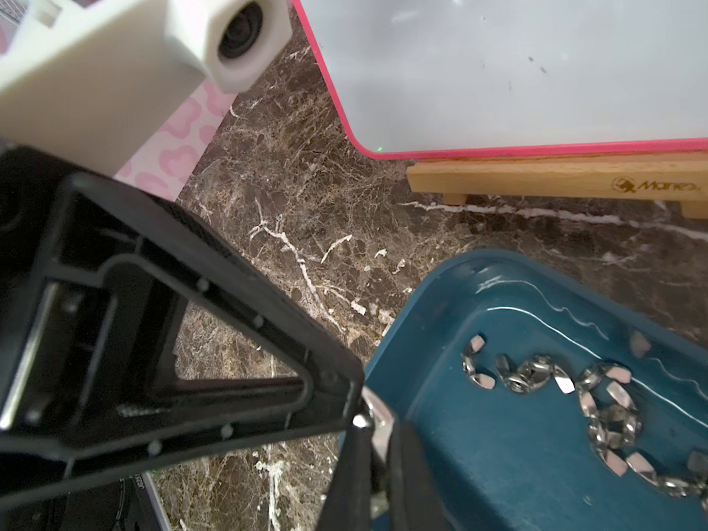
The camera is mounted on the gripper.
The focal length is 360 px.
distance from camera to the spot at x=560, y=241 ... 246mm.
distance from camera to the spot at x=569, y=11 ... 163mm.
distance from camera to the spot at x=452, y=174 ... 242mm.
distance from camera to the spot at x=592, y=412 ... 203mm.
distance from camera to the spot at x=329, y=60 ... 254mm.
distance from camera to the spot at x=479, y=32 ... 190mm.
